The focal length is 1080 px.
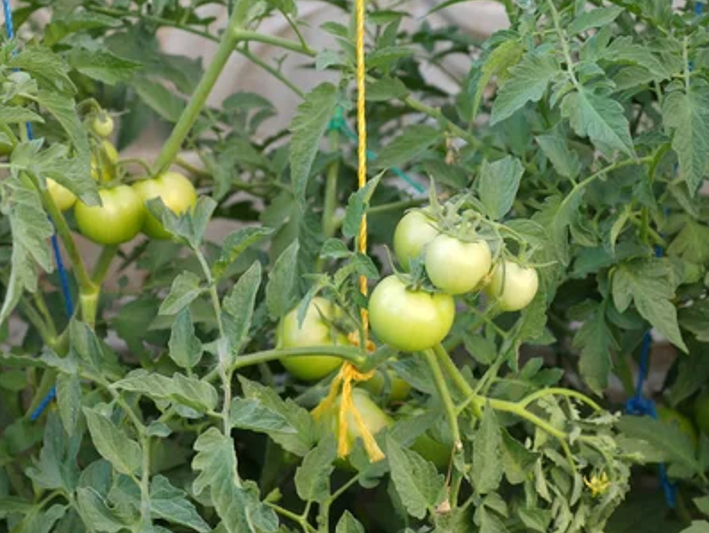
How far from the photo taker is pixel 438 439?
84cm

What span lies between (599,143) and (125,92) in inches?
27.6

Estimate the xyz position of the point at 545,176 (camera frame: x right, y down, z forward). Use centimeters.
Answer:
(18, -8, 100)

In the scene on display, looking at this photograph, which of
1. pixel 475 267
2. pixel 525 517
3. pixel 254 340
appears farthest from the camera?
pixel 254 340

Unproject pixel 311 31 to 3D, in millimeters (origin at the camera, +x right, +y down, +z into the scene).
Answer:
(-71, -391, 1815)

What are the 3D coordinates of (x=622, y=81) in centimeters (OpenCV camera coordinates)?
(21, -14, 84)

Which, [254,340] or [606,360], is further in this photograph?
[254,340]

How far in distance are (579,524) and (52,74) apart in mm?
524

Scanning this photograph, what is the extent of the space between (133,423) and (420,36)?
0.64 m

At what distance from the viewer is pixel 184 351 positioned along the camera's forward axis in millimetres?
749

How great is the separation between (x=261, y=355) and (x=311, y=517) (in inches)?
17.0

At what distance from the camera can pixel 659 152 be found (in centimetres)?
88

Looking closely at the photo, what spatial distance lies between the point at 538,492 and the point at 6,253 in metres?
0.63

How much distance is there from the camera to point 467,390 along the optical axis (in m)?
0.81

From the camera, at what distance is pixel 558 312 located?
1308 mm

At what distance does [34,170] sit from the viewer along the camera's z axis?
2.39 feet

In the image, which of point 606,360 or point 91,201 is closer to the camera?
point 91,201

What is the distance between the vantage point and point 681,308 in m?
1.05

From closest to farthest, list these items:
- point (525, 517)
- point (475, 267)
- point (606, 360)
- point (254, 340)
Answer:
point (475, 267) → point (525, 517) → point (606, 360) → point (254, 340)

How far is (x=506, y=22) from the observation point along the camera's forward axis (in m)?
1.67

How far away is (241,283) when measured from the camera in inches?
29.6

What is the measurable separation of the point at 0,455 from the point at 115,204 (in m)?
0.26
